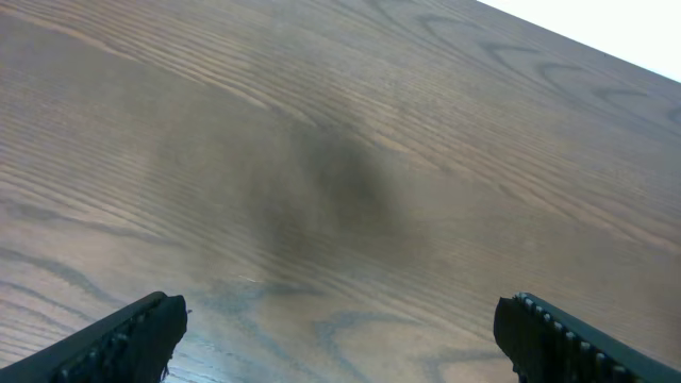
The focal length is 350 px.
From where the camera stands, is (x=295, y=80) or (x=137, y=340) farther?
(x=295, y=80)

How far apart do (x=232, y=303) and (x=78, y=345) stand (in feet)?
0.902

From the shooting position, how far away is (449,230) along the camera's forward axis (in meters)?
0.398

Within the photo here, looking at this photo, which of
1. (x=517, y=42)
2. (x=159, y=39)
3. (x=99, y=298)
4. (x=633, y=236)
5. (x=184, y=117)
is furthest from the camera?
(x=517, y=42)

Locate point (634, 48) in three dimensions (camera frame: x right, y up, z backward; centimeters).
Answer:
(48.4, 23.8, -56.8)

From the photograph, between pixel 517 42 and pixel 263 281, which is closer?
pixel 263 281

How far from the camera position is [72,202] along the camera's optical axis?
1.074 ft

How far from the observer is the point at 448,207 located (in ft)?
1.343

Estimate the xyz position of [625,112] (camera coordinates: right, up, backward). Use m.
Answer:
(0.446, 0.126, -0.541)

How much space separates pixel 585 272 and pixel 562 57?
0.355 meters

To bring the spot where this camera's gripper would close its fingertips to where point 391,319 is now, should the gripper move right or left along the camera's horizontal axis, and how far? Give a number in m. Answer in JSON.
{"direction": "right", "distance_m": 0.049}

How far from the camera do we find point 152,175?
0.353 m

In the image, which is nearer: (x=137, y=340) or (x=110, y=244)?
(x=137, y=340)

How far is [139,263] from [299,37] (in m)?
0.337

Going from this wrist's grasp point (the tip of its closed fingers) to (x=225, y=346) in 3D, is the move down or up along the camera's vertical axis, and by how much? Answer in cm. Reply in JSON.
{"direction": "down", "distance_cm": 10.5}

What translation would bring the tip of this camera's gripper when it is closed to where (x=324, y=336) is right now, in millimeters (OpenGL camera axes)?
(-17, -104, -232)

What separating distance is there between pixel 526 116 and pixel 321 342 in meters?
0.413

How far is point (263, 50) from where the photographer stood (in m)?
0.444

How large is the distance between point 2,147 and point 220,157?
0.204 m

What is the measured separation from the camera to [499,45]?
1.770 ft

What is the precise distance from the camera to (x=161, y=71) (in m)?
0.402

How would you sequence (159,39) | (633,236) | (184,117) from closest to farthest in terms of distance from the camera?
(184,117)
(159,39)
(633,236)

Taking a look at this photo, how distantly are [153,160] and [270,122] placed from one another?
0.430 feet

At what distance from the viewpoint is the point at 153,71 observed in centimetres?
40.1

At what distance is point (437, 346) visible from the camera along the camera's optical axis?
0.346 m

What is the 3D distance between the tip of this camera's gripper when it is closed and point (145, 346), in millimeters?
47

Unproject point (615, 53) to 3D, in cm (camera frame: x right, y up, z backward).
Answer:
(46.5, 23.6, -58.5)
